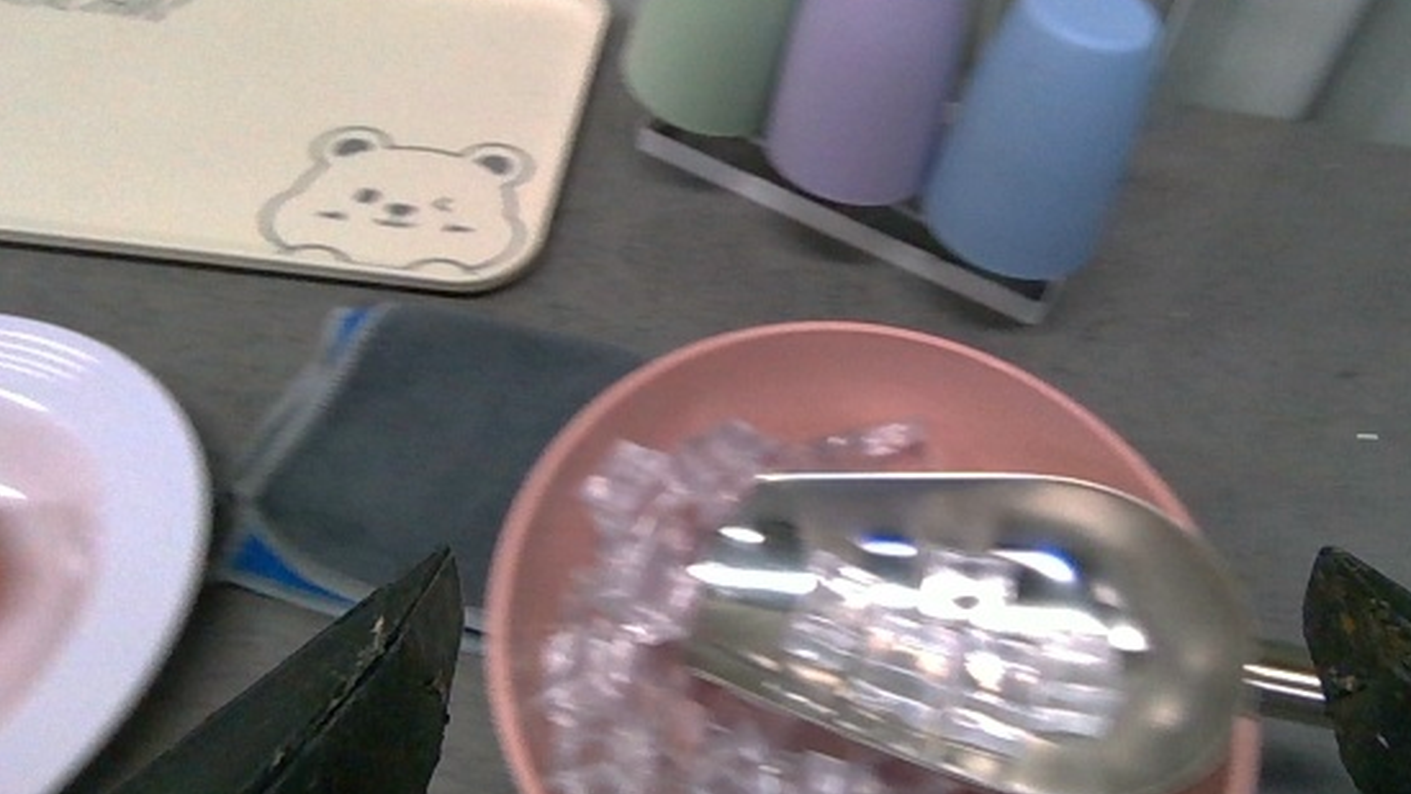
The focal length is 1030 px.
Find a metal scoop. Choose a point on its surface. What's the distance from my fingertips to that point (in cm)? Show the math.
Where the fingertips would meet: at (860, 573), depth ≈ 10.0 cm
Metal scoop: at (1021, 633), depth ≈ 28.0 cm
Forward = object depth - fingertip depth = 28.0 - 10.0 = 18.0 cm
Right of the fingertips ≈ 5.8 cm
Down from the fingertips ≈ 5.7 cm
Distance = sqrt(forward^2 + right^2 + down^2) = sqrt(18.0^2 + 5.8^2 + 5.7^2) = 19.8 cm
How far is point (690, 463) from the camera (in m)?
0.307
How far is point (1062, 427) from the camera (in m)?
0.322
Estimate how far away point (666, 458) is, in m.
0.305
